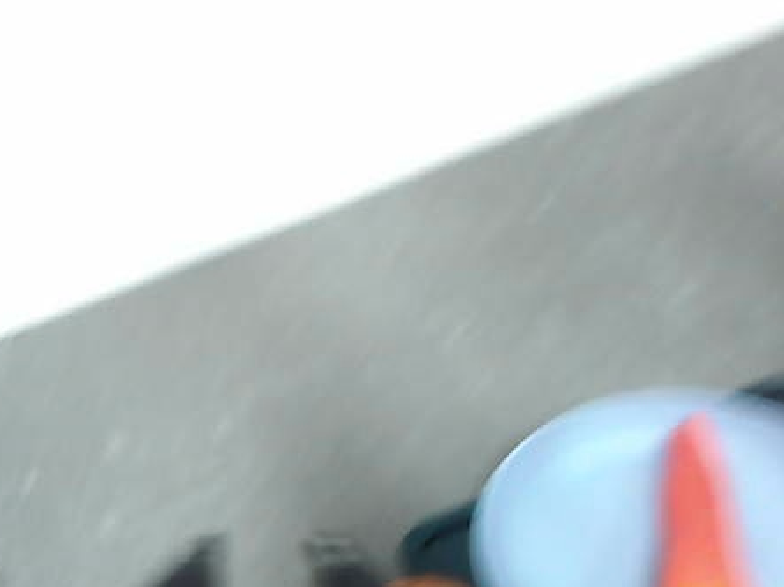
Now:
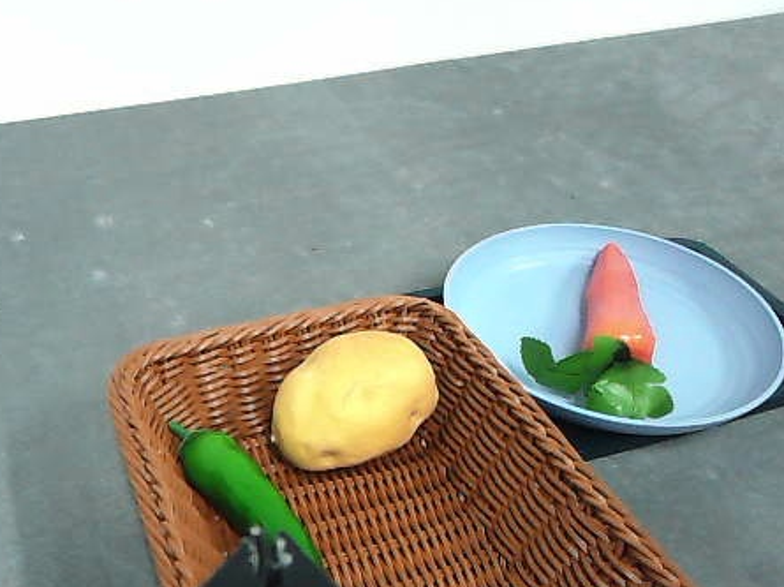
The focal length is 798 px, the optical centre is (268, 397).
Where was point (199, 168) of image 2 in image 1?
[212, 355]
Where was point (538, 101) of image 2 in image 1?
[588, 185]
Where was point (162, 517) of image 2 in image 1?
out of view
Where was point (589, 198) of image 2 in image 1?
[658, 325]
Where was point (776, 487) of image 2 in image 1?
out of view
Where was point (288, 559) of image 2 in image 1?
on the gripper
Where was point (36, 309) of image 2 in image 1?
out of view
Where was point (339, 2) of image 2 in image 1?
[342, 123]
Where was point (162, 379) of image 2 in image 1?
out of view
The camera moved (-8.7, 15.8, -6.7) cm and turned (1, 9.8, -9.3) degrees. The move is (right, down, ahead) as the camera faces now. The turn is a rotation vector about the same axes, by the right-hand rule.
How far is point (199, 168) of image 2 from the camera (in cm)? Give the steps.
Same point in image 1: (212, 355)
Lens distortion: small
Corrected for the turn = (212, 355) rotated by (-1, -9.8, 9.3) degrees = (79, 348)
Disparity in y = 348 − 168 = 180 px
Pixels from centre = 348 − 397 = -49 px
Depth = (focal length × move down − pixels from centre × move ahead) / disparity = (798 × 15.8 − (-49) × (-6.7)) / 180 = (12608.4 − 328.3) / 180 = 12280.1 / 180 = 68.2 cm
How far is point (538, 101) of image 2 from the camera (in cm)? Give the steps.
Same point in image 1: (588, 185)
Lens distortion: small
Corrected for the turn = (588, 185) rotated by (-1, -9.8, 9.3) degrees = (465, 251)
Disparity in y = 251 − 101 = 150 px
Pixels from centre = 251 − 397 = -146 px
Depth = (focal length × move down − pixels from centre × move ahead) / disparity = (798 × 15.8 − (-146) × (-6.7)) / 150 = (12608.4 − 978.2) / 150 = 11630.2 / 150 = 77.5 cm
